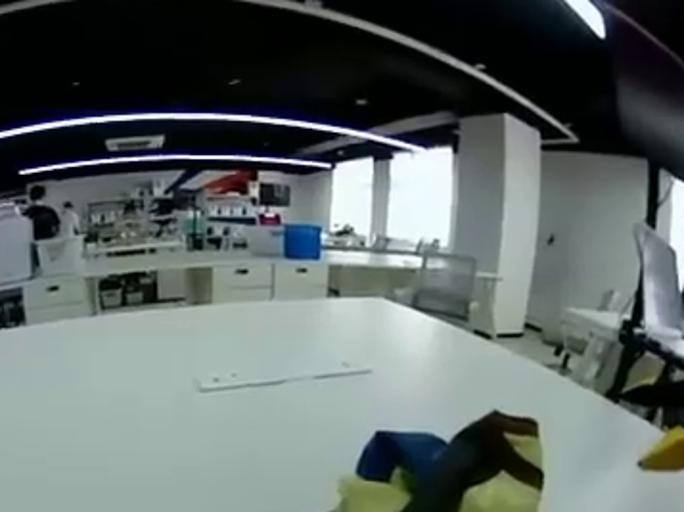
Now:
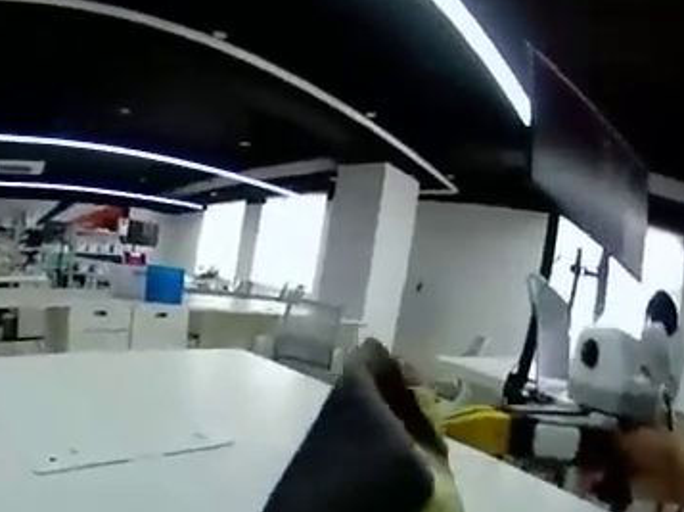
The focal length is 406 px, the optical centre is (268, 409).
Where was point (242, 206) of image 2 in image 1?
[370, 162]
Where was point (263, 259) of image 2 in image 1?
[396, 214]
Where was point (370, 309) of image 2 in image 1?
[505, 263]
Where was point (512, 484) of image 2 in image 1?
[619, 422]
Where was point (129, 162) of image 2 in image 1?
[250, 128]
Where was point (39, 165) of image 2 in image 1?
[158, 139]
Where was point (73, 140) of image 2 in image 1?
[190, 113]
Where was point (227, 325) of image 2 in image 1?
[365, 278]
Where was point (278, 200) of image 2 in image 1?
[405, 155]
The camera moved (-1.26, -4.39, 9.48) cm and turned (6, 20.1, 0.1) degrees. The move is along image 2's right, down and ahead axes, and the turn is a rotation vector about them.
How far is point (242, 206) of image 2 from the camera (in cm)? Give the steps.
In image 1: (370, 162)
Lens distortion: too large to triangulate
Depth by eye ≈ 575.2 cm
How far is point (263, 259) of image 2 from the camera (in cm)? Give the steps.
In image 1: (396, 214)
Lens distortion: too large to triangulate
Depth by eye ≈ 611.0 cm
